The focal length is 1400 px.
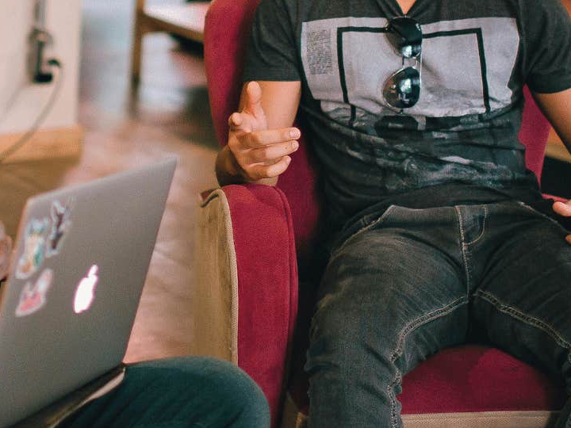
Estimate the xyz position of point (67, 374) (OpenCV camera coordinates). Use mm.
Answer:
(-254, 187, 1623)

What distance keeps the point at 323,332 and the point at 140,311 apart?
4.25 ft

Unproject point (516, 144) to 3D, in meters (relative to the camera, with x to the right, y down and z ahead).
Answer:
(0.39, -0.12, 2.40)

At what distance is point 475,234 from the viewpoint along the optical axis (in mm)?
2255

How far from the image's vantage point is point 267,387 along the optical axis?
212cm

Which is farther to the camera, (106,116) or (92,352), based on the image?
(106,116)

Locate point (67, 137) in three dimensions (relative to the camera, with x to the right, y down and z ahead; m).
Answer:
(-0.71, -0.25, 4.51)

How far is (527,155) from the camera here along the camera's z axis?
260 cm

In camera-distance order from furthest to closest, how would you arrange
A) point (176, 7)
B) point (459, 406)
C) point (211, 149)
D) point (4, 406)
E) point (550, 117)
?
point (176, 7) > point (211, 149) > point (550, 117) > point (459, 406) > point (4, 406)

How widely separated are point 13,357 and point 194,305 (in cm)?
97

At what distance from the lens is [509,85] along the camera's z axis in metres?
2.39

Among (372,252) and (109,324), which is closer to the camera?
(109,324)

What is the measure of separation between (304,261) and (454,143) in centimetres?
34

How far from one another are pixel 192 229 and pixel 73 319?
7.80 feet

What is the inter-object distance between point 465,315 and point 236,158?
0.43 metres

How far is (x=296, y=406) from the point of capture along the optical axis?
6.92 ft

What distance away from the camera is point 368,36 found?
233 centimetres

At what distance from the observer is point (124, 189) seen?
152 cm

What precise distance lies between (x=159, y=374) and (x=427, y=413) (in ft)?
1.52

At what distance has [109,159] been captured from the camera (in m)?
4.50

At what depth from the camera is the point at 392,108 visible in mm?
2331

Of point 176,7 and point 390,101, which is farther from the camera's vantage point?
point 176,7

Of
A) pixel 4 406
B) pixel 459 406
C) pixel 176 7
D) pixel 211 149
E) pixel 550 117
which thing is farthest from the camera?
pixel 176 7
